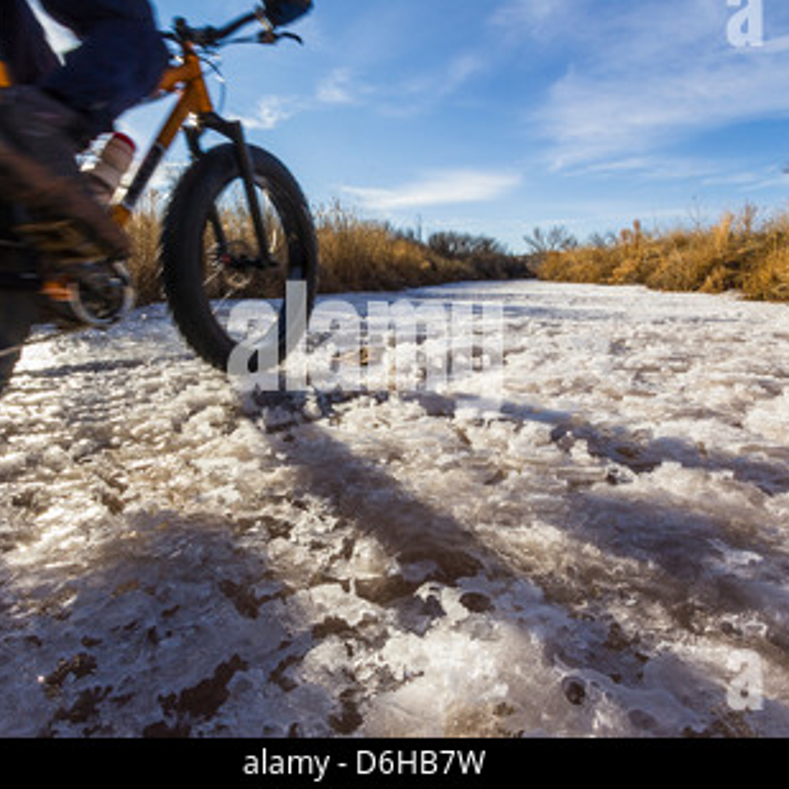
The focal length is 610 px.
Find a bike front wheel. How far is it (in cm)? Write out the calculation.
Position in the image: (236, 264)
Edge pixels: (231, 146), (251, 374)
Size in pixels = √((251 - 231)² + (374 - 146)²) = 229 px
Physical size ≈ 73.6 cm
Depth = focal length × physical size / size in pixels = 610 × 73.6 / 229 = 196.1 cm
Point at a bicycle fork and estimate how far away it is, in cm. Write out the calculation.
Position in the image: (248, 187)
Edge pixels: (210, 113), (261, 269)
Size in pixels = √((261 - 210)² + (269 - 113)²) = 164 px
Physical size ≈ 45.8 cm
Depth = focal length × physical size / size in pixels = 610 × 45.8 / 164 = 170.4 cm
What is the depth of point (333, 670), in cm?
72.5
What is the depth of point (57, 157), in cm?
107.6
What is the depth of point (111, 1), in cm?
124.5
